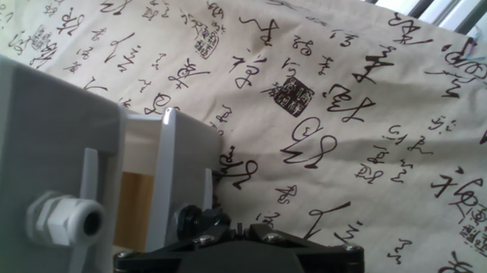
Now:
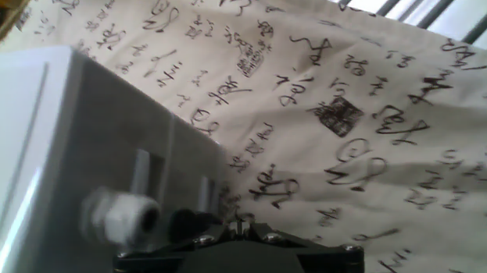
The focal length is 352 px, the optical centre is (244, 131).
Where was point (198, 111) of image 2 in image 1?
[160, 95]
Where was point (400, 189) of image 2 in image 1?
[350, 165]
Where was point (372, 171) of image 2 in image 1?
[324, 149]
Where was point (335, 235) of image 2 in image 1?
[292, 211]
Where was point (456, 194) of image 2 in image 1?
[403, 167]
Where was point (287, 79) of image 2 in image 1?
[242, 60]
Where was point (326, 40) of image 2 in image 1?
[273, 21]
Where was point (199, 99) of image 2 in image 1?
[160, 83]
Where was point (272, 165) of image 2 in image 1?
[232, 147]
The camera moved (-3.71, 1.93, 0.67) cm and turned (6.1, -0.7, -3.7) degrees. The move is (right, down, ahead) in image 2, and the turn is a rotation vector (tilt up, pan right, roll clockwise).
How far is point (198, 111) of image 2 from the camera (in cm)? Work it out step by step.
Match in image 1: (160, 95)
Lens distortion: small
Corrected for the turn = (160, 95) rotated by (-6.1, 0.7, 3.7) degrees = (166, 127)
Parallax in x = 166 - 198 = -32 px
Pixels from centre = 166 - 244 = -78 px
Depth = (focal length × move right - pixels from centre × move ahead) / parallax = (352 × (-3.71) - (-78) × 0.67) / (-32) = (-1305.92 - (-52.26)) / (-32) = -1253.66 / (-32) = 39.2 cm
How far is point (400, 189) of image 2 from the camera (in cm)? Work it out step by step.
Match in image 1: (350, 165)
Lens distortion: small
Corrected for the turn = (350, 165) rotated by (-6.1, 0.7, 3.7) degrees = (353, 211)
Parallax in x = 353 - 400 = -47 px
Pixels from centre = 353 - 244 = 109 px
Depth = (focal length × move right - pixels from centre × move ahead) / parallax = (352 × (-3.71) - 109 × 0.67) / (-47) = (-1305.92 - 73.03) / (-47) = -1378.95 / (-47) = 29.3 cm
